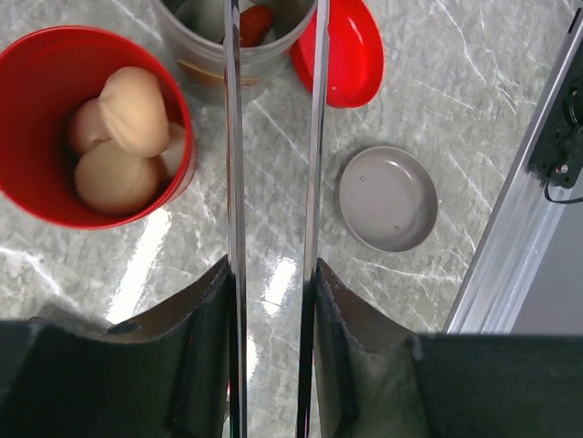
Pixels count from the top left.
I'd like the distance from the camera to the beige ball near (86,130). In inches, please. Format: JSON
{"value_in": 10.7}
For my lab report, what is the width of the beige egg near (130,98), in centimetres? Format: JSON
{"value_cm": 3.9}
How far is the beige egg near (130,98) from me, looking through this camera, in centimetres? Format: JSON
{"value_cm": 21.6}
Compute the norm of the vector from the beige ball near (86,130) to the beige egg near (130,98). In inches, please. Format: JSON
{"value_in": 3.3}
